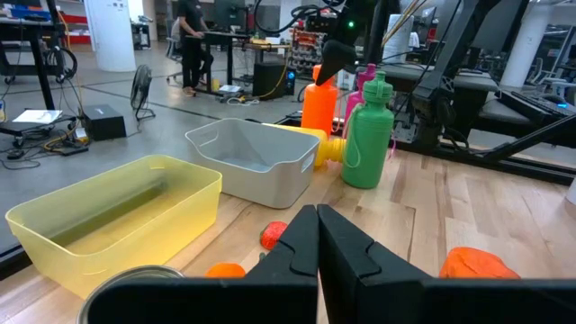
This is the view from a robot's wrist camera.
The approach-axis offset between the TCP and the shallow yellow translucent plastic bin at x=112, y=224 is 21.7 centimeters.
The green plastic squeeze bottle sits 38.7 centimeters from the gripper's fingertips.
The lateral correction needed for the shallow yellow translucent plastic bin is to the left.
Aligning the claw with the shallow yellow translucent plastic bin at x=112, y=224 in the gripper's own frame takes 23.3 centimeters left and 13.8 centimeters down.
